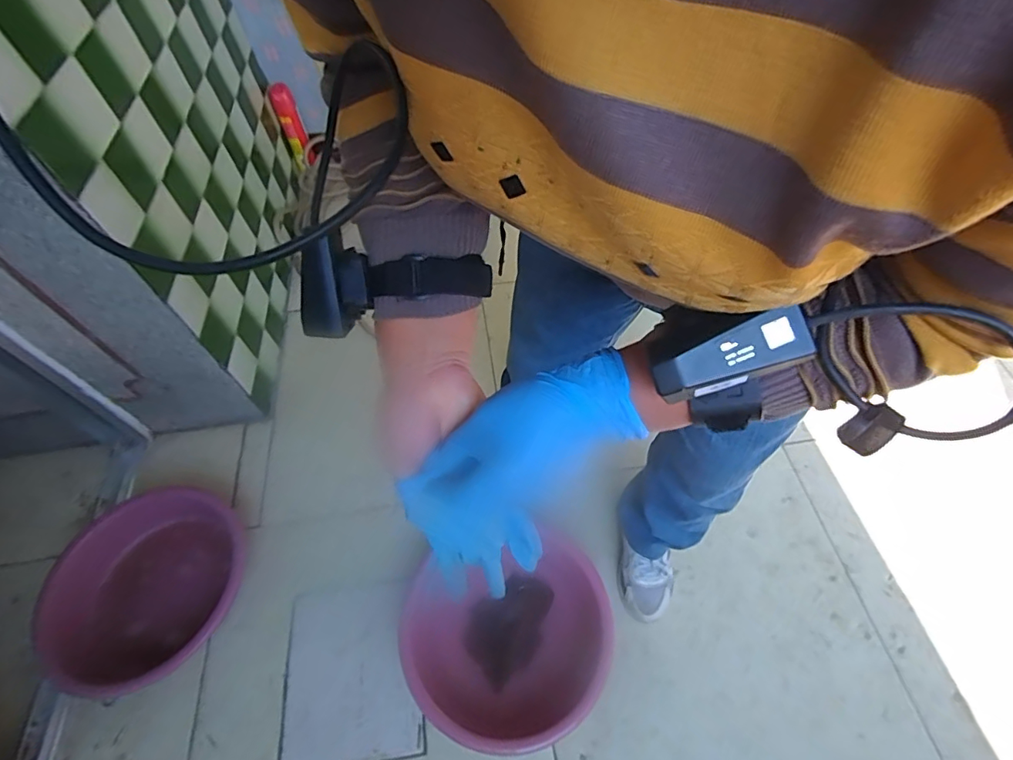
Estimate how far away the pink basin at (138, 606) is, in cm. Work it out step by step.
Endpoints: (48, 677), (229, 508)
Actual size ~ 47.2 cm
Size in the image = sqrt((229 - 48)**2 + (677 - 508)**2) = 248 px
Focal length ~ 490 px
Depth = focal length * actual size / size in the image = 490 * 47.2 / 248 = 93.3 cm
